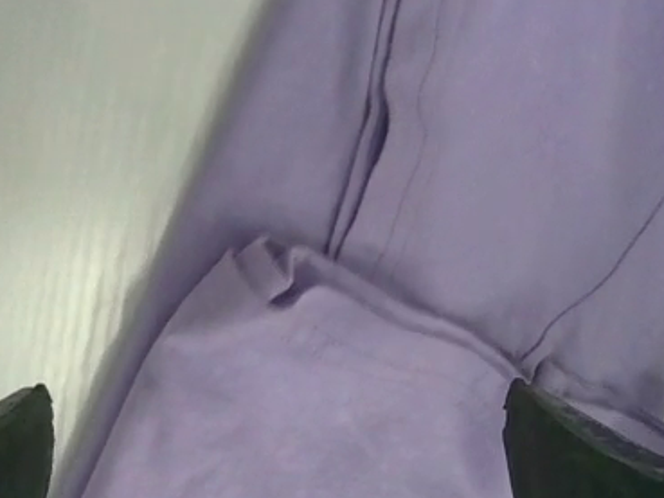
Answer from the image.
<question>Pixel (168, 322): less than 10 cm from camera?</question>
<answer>no</answer>
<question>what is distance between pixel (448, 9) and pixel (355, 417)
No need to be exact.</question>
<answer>about 13 cm</answer>
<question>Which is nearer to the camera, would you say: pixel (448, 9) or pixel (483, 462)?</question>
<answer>pixel (448, 9)</answer>
